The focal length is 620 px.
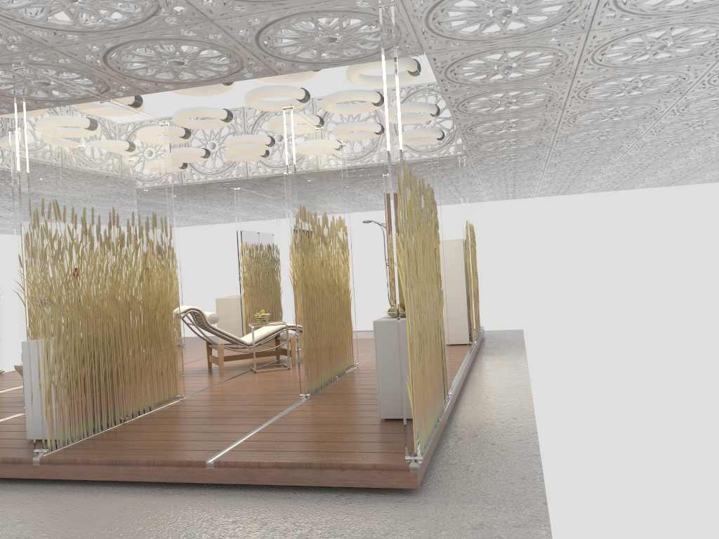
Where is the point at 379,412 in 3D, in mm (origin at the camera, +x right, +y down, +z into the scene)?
(146, 1040, 4532)

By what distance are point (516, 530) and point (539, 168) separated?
9.28 meters

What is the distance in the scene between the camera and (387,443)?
3.94 m

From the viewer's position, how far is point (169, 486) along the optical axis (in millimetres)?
3852

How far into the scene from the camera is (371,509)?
3.29m

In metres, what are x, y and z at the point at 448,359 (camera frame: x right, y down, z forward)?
(0.72, 0.74, 5.08)

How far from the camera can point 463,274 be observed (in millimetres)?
8607

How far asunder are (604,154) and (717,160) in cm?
299

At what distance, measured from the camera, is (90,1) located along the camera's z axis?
372 cm

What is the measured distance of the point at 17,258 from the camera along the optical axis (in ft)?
18.6

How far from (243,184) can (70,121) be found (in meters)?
6.72

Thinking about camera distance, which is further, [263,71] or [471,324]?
[471,324]

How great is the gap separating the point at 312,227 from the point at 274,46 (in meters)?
1.77

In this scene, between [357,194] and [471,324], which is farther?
[357,194]

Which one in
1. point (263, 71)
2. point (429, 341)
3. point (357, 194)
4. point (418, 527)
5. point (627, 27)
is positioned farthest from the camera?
point (357, 194)

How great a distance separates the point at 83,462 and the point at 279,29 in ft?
10.3

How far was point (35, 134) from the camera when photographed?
419 centimetres

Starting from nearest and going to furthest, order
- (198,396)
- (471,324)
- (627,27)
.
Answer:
(627,27), (198,396), (471,324)

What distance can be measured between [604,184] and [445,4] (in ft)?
38.1

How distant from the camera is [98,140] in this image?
483 centimetres

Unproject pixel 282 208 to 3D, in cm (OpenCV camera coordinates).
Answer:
(-192, -151, 1551)

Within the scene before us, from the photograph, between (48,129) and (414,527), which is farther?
(48,129)

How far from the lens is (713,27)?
475 cm
